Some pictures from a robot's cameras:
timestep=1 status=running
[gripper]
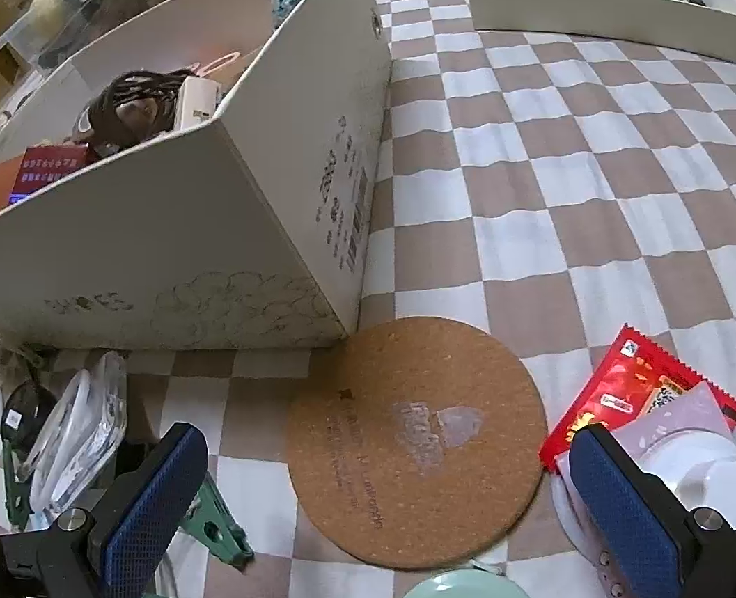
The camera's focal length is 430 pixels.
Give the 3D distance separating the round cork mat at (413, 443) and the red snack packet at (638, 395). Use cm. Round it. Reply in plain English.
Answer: Roughly 8 cm in a straight line.
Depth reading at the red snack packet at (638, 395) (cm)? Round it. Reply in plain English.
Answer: The camera is 13 cm from the red snack packet at (638, 395).
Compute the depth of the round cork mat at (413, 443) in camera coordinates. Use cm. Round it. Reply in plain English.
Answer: Looks like 14 cm.
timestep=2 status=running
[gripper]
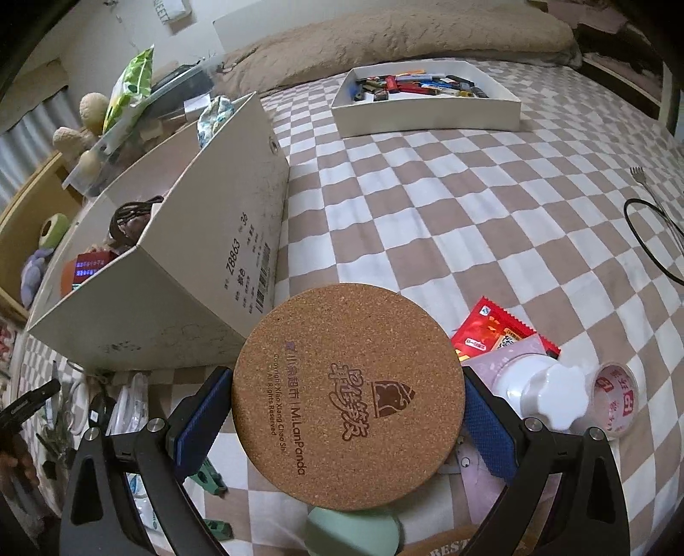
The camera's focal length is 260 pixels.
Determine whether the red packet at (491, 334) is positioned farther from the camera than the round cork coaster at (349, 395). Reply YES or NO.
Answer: YES.
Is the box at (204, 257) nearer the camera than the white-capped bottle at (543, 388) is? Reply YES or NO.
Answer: NO.
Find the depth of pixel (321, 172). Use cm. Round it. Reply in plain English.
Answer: Looks like 28 cm.
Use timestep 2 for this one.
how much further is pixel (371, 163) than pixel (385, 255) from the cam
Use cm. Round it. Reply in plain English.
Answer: Around 8 cm, I think.
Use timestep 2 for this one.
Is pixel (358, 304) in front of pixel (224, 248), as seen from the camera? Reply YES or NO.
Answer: YES.
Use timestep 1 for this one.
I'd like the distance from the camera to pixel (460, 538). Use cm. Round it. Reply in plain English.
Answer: It's about 12 cm away.
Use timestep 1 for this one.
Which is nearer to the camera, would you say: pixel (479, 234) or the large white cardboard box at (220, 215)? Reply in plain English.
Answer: The large white cardboard box at (220, 215).
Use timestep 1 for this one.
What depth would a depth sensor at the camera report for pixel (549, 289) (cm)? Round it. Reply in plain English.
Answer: Around 17 cm.
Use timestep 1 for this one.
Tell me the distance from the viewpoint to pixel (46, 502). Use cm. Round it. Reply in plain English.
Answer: Roughly 14 cm from the viewpoint.
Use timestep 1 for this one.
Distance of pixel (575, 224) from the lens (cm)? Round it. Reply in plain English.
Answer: Its depth is about 18 cm.
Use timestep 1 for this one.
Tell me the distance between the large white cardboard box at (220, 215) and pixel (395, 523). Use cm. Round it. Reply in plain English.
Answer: Roughly 11 cm.
